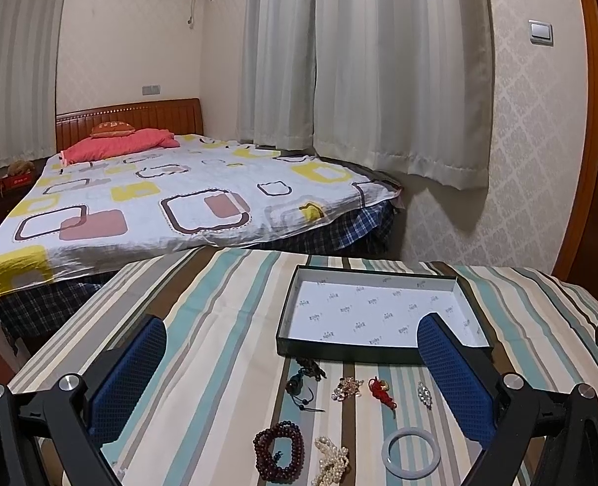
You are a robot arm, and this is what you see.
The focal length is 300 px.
Q: distance camera the surface at [106, 160]
Answer in a sentence.
A: The distance between the lens and the surface at [106, 160] is 168.0 centimeters.
Q: Tell me how much more distant the surface at [111, 10] is than the surface at [371, 45]. Answer in a sentence.
A: In this image, the surface at [111, 10] is behind the surface at [371, 45] by roughly 68.5 centimeters.
Q: From the surface at [106, 160], how far is the surface at [181, 196]? Reply in plain English.
A: Straight-line distance, the surface at [106, 160] to the surface at [181, 196]: 124.3 centimeters.
Q: From this vantage point, how far off is the surface at [181, 196]? Answer in a sentence.
A: From the look of it, the surface at [181, 196] is 91.9 centimeters from the camera.
Q: In the actual world, the surface at [301, 455] is how far from the surface at [371, 45]? Answer in a sentence.
A: A string stretched from the surface at [301, 455] to the surface at [371, 45] would measure 125.4 centimeters.
Q: Which has the lower depth value, the surface at [527, 211] or the surface at [301, 455]? Answer in a sentence.
A: Checking the surface at [527, 211] against the surface at [301, 455], the one with less depth is the surface at [301, 455].
Q: How much is the distance from the surface at [364, 372] to the surface at [111, 10]? Answer in a sentence.
A: Taking depth into account, the surface at [364, 372] and the surface at [111, 10] are 306.6 centimeters apart.
Q: what depth is the surface at [364, 372] at
Answer in a sentence.
A: The surface at [364, 372] sits 38.7 centimeters from the camera.
